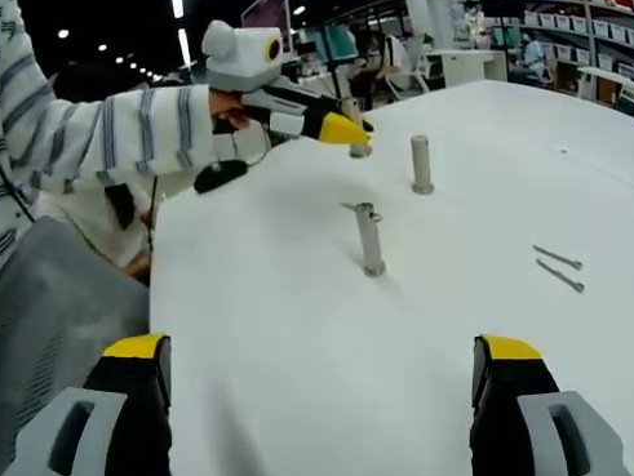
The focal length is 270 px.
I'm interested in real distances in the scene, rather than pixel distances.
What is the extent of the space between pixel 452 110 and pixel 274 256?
0.534m

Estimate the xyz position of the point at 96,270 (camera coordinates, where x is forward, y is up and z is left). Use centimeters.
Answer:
(23.3, -4.1, 24.6)

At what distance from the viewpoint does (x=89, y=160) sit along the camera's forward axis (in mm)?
220

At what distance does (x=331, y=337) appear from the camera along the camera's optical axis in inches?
7.29

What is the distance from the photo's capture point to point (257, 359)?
7.20 inches

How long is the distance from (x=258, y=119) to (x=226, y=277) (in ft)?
0.537

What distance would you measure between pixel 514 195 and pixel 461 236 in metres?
0.102

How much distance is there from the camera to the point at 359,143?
10.03 inches

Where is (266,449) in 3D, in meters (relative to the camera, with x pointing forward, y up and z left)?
(0.126, -0.127, 0.029)

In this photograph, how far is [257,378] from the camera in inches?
6.67

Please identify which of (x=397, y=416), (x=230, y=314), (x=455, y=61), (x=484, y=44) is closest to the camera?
(x=397, y=416)

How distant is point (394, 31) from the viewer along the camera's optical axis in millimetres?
4300

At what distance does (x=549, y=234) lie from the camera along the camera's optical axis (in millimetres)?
189

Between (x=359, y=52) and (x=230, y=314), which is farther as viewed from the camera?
(x=359, y=52)

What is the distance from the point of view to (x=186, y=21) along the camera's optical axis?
306.0 centimetres

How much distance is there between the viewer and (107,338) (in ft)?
0.650

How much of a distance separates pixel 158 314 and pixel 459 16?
5.879 m

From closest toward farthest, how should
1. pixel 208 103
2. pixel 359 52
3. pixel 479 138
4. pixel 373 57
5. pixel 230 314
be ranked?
pixel 230 314, pixel 208 103, pixel 479 138, pixel 359 52, pixel 373 57

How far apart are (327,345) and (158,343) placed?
0.119 meters

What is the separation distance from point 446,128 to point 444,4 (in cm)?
560.9

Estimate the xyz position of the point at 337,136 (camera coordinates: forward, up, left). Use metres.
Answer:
(0.247, 0.096, -0.020)

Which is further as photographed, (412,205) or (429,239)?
(412,205)

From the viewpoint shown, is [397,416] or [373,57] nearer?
[397,416]
